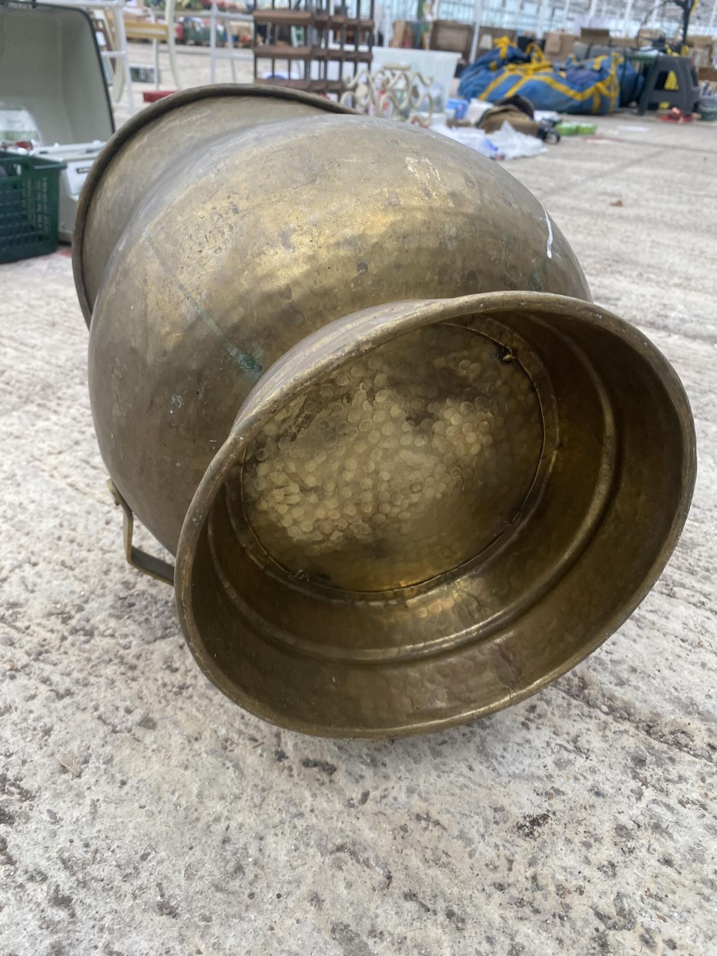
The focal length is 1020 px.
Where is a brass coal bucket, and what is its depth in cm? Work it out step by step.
Pixel: (365, 411)
Opposite edges: (145, 110), (561, 669)
Apparent size = sqrt((561 - 145)**2 + (669 - 110)**2) = 697 px
Real size ~ 37.2 cm
Distance = focal length * real size / apparent size = 1020 * 37.2 / 697 = 54.4 cm
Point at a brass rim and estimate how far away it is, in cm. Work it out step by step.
Pixel: (335, 357)
Opposite edges: (179, 609), (664, 360)
Apparent size = sqrt((664 - 179)**2 + (609 - 360)**2) = 545 px
Real size ~ 24.2 cm
Distance = focal length * real size / apparent size = 1020 * 24.2 / 545 = 45.3 cm
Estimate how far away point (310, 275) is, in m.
0.50
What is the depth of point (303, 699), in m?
0.56
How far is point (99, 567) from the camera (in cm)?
72.2
